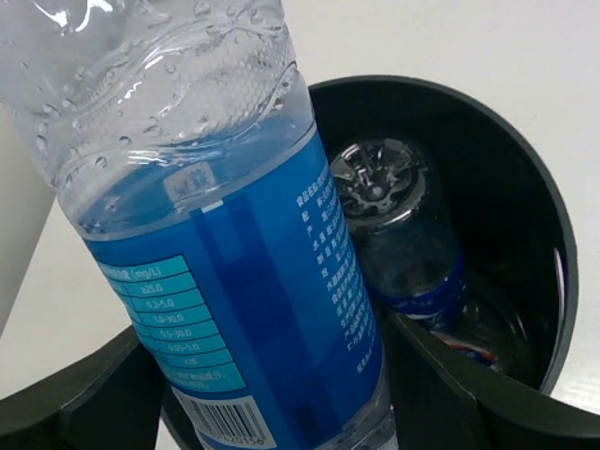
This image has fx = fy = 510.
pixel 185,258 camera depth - 10 cm
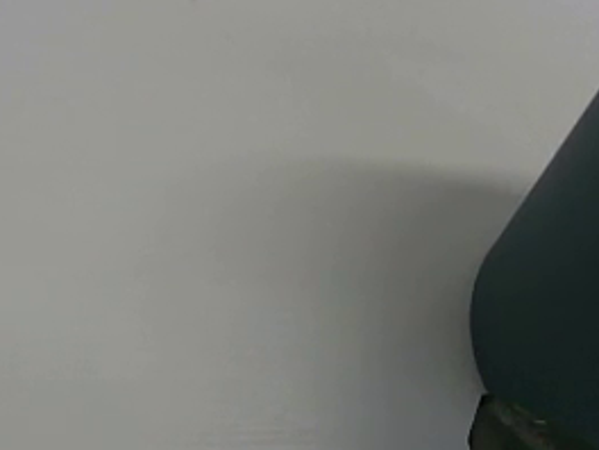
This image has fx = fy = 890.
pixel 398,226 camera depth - 43 cm
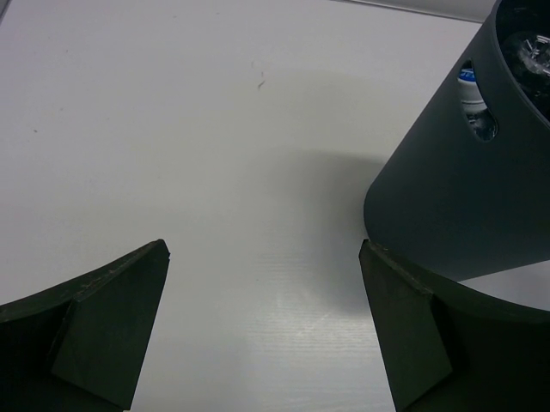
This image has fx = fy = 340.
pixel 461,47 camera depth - 57 cm
